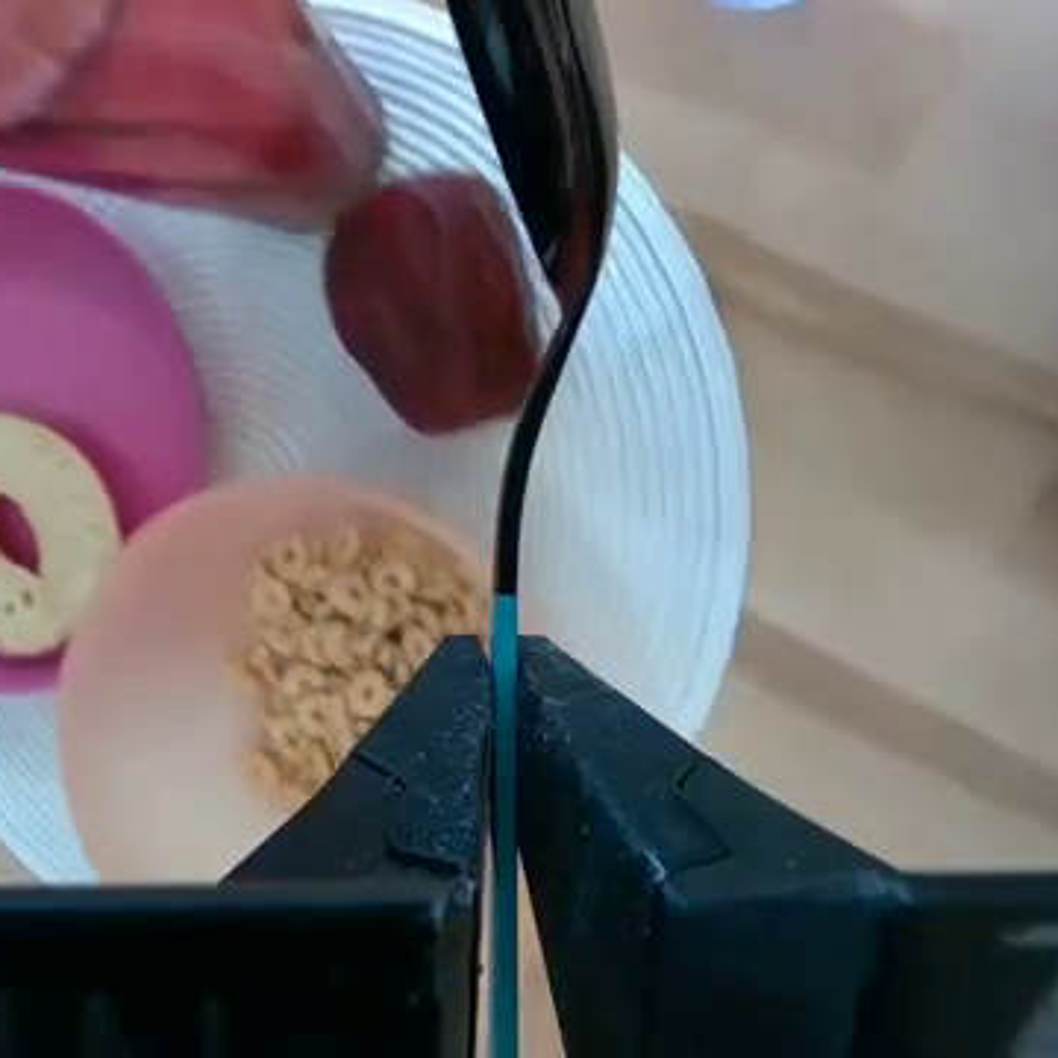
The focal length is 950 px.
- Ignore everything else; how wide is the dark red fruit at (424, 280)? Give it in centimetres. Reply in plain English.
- A grasp on the dark red fruit at (424, 280) requires a jaw opening of about 5.7 centimeters.
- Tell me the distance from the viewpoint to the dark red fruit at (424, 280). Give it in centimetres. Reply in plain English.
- The range from the camera to the dark red fruit at (424, 280) is 26.9 centimeters.
